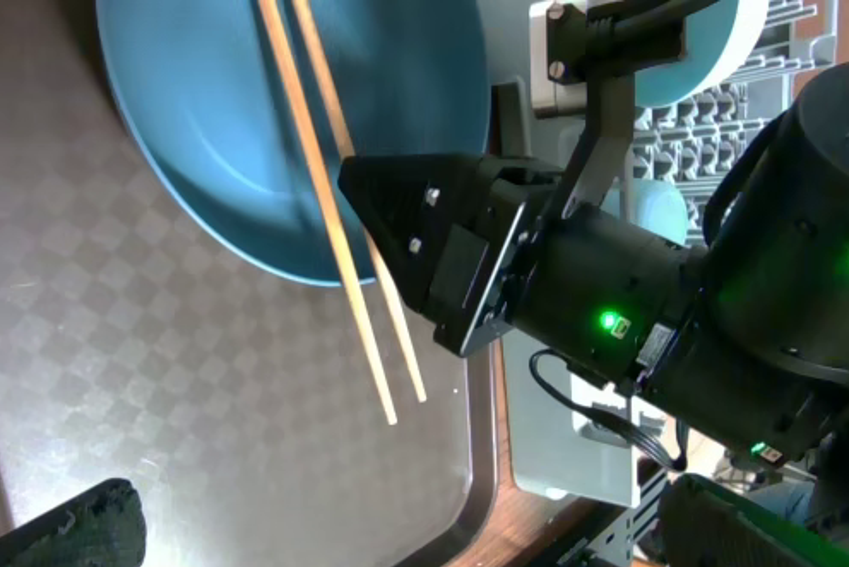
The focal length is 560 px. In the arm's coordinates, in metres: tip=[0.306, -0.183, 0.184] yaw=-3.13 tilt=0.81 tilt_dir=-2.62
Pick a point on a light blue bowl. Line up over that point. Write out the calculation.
Light blue bowl: at (194, 77)
Where the gripper would land: (92, 353)
Gap right in the picture ~ 0.045 m
Gap up in the picture ~ 0.120 m
Picture right, in the arm's axes = (cos(yaw), sin(yaw)) = (cos(-3.13), sin(-3.13)) = (-1.000, -0.012)
Picture up, in the arm's axes = (-sin(yaw), cos(yaw)) = (0.012, -1.000)
Move = gap right * picture right + gap up * picture up = 0.045 * (-1.000, -0.012) + 0.120 * (0.012, -1.000) = (-0.044, -0.121) m
New position = tip + move = (0.306, -0.183) + (-0.044, -0.121) = (0.262, -0.304) m
Distance to move = sqrt((-0.044)**2 + (-0.121)**2) = 0.129 m
Lined up before moving (within 0.02 m)? 0.129 >= 0.02, so no
